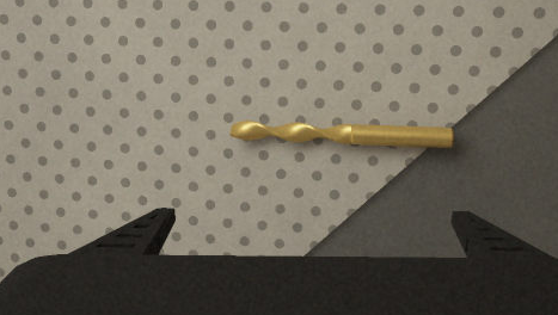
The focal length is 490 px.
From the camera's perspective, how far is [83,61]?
0.779 ft

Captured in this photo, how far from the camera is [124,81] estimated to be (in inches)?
9.26

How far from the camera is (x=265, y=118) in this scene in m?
0.226

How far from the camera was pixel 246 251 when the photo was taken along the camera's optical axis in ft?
0.783

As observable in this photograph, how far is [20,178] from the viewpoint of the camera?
0.833 ft

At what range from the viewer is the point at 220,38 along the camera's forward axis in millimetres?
223

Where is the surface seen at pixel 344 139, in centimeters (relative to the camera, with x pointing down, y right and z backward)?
(-0.8, 2.9, -21.4)

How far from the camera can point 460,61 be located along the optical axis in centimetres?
20.5

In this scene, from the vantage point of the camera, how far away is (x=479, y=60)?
0.203 m

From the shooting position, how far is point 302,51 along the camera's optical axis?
0.712 feet
